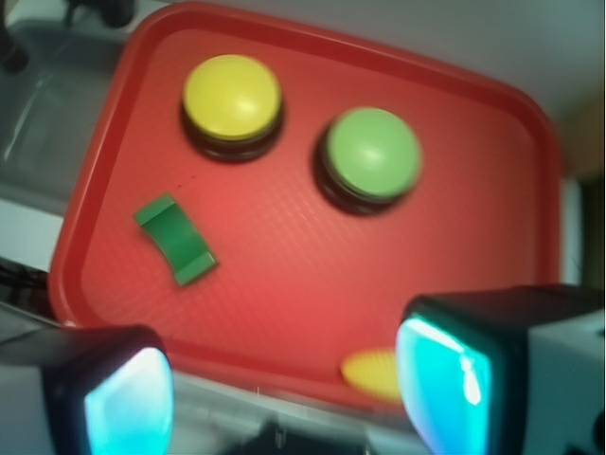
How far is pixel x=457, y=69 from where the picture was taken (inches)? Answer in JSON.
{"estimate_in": 11.2}
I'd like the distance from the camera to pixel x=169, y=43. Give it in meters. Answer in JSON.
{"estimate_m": 0.273}
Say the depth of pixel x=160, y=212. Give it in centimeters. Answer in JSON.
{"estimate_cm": 23.1}
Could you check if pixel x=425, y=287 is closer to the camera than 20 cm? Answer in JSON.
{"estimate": false}
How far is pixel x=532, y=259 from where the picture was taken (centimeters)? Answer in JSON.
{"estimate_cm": 27.4}
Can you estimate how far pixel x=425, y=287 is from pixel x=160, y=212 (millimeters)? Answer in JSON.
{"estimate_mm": 220}
